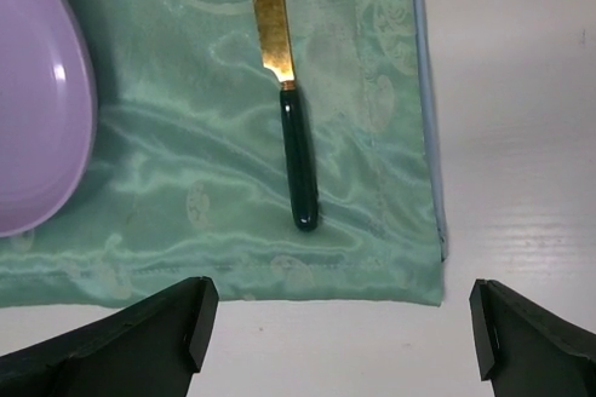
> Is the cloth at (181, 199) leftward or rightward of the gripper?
left
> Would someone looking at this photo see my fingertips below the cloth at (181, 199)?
yes
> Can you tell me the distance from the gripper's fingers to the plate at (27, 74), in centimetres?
24.3 cm
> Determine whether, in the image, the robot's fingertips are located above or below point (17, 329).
above
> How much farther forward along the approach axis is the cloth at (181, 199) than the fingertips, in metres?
0.116 m
